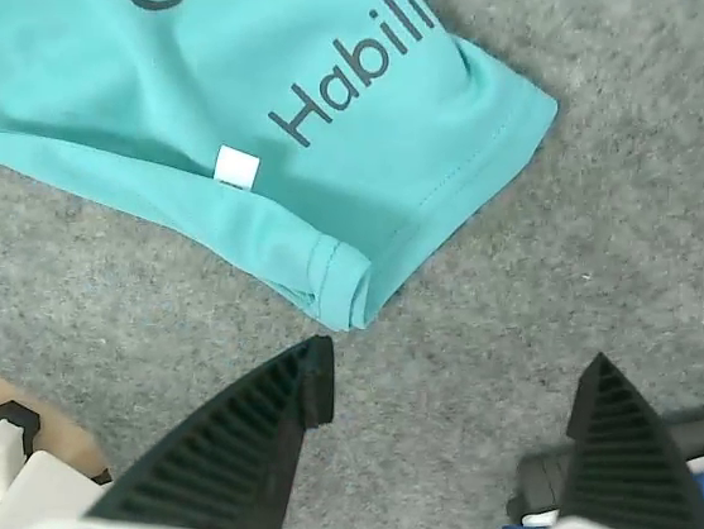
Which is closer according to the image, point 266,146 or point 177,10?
point 177,10

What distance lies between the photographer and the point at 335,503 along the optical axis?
27.8 cm

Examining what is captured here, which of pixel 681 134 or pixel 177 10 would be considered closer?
pixel 177 10

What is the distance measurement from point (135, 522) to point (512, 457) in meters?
0.231

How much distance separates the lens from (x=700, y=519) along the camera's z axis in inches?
3.02

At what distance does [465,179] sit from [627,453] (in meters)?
0.142

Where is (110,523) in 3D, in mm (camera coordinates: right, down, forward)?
(-32, 34, 77)

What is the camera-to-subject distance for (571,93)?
21.3 centimetres

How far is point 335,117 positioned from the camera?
0.674 ft

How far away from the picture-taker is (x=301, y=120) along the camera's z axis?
0.207 metres

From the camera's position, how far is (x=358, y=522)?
283mm

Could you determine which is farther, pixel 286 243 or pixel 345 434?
pixel 345 434

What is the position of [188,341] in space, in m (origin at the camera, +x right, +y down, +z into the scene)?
(-0.068, 0.032, 0.242)

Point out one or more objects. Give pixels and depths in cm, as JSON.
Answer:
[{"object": "shirt", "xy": [145, 98], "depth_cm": 20.0}, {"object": "small white tag", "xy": [235, 166], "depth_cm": 20.0}]

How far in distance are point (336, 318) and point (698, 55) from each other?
168mm

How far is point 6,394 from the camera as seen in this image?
9.98 inches

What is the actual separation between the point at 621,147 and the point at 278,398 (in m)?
0.179

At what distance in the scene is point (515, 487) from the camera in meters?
0.282
